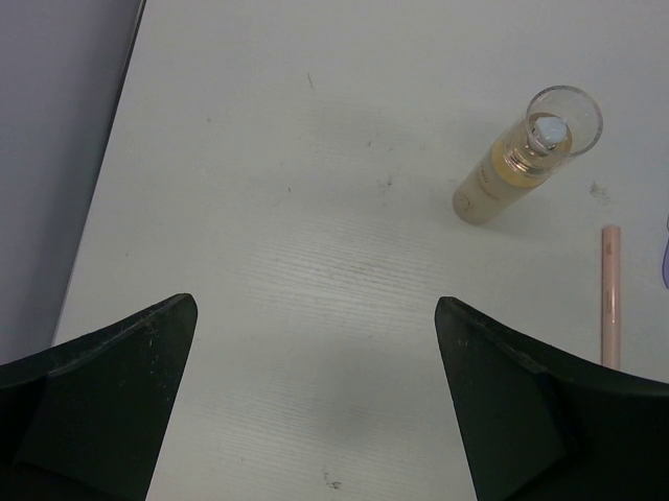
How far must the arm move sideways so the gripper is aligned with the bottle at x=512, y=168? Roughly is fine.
12 centimeters right
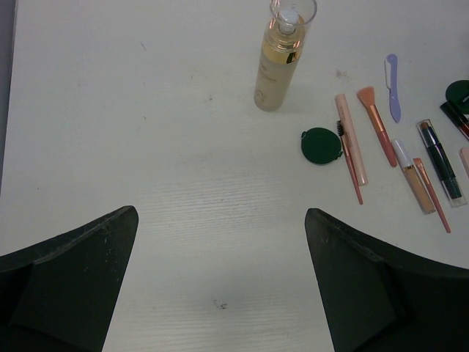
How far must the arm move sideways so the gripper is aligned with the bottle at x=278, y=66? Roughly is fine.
5 centimeters right
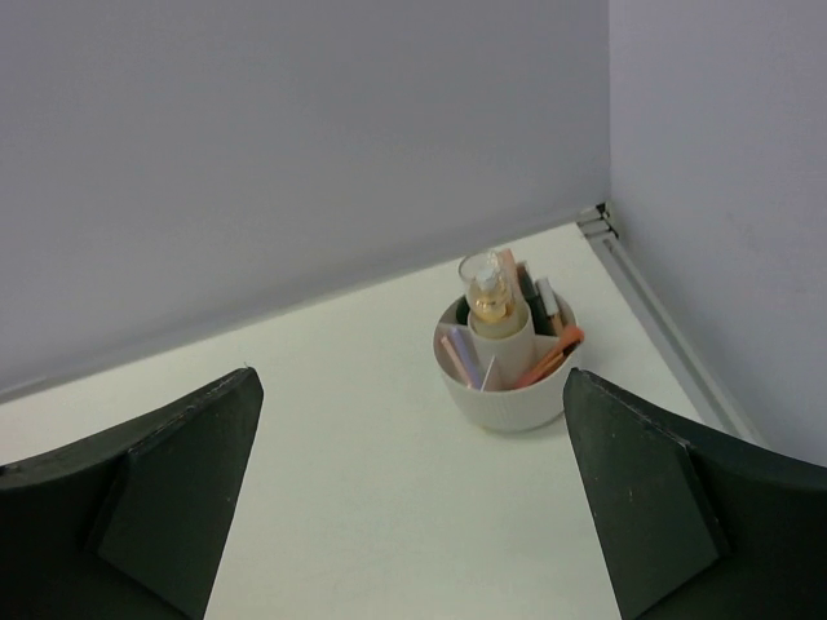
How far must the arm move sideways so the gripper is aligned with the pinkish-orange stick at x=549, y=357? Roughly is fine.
13 centimeters right
